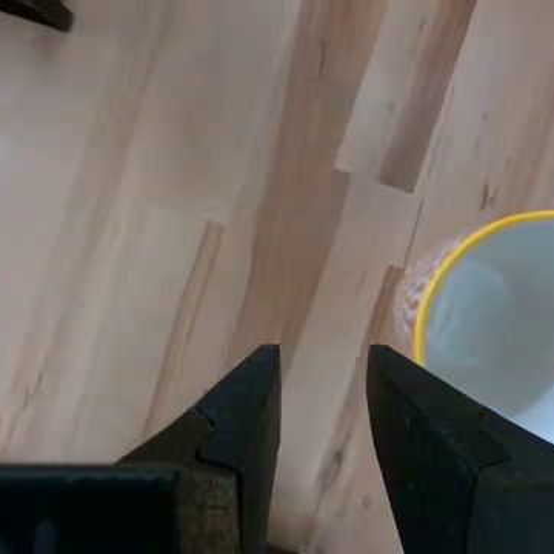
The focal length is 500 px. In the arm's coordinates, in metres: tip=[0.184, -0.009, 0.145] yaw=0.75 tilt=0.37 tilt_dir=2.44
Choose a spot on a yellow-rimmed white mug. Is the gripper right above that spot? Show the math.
Yellow-rimmed white mug: pixel (539, 322)
Going straight down, the gripper lands at: (319, 322)
Offset right in the image ≈ 0.117 m
Offset up in the image ≈ -0.001 m
Image right, in the arm's axes = (cos(yaw), sin(yaw)) = (cos(0.75), sin(0.75)) = (0.732, 0.682)
Image up, in the arm's axes = (-sin(yaw), cos(yaw)) = (-0.682, 0.732)
Move = offset right × image right + offset up × image up = 0.117 × (0.732, 0.682) + (-0.001) × (-0.682, 0.732) = (0.086, 0.079) m
New position = tip + move = (0.184, -0.009) + (0.086, 0.079) = (0.270, 0.070) m
Distance to move = √(0.086² + 0.079²) = 0.117 m
Lined up (within 0.02 m)? 0.117 ≥ 0.02, so no
